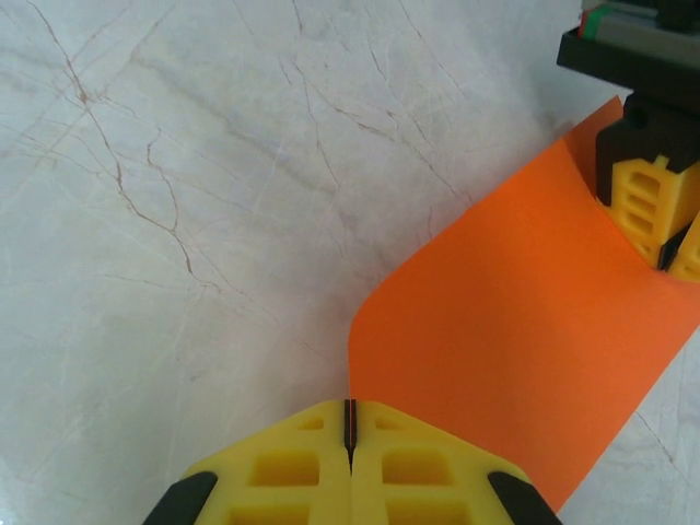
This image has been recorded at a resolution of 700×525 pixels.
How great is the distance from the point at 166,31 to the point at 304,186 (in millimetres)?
58

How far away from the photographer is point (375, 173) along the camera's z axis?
138 mm

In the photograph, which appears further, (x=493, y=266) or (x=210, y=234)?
(x=493, y=266)

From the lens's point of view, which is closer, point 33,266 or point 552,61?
point 33,266

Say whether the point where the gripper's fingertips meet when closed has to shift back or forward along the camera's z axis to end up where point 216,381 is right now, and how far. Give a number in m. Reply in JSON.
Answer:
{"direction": "forward", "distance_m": 0.018}

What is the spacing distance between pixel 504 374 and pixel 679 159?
7.7 centimetres

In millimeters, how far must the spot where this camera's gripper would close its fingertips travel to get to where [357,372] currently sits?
31

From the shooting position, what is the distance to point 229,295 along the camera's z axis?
0.378 feet

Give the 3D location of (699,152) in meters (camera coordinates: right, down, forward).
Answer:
(0.094, -0.030, 0.113)

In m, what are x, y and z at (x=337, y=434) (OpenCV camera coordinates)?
(-0.001, 0.030, 0.075)

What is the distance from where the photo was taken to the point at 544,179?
0.506 ft

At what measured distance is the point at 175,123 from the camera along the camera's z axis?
4.60 inches

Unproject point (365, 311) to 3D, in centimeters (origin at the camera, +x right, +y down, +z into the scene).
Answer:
(0.6, 1.4, 12.9)

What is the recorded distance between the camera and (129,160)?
0.111m

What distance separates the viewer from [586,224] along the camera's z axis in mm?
155

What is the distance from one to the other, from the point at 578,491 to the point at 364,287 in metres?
0.107

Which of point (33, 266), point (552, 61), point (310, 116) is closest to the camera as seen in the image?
point (33, 266)

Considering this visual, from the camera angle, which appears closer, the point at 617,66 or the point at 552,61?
the point at 617,66

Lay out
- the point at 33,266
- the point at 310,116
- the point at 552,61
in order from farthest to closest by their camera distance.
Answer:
the point at 552,61
the point at 310,116
the point at 33,266

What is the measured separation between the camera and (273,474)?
2.78 inches

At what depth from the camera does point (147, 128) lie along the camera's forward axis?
0.374ft

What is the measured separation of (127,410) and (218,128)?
0.255 feet

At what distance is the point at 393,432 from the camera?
0.247ft

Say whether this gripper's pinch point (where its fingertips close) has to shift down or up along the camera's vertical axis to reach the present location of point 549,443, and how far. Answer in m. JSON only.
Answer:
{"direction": "down", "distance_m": 0.023}

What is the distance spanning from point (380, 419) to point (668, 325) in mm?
141

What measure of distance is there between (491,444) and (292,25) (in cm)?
14.4

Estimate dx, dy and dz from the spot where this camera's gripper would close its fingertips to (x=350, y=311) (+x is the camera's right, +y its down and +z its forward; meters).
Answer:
(0.000, -0.021, 0.035)
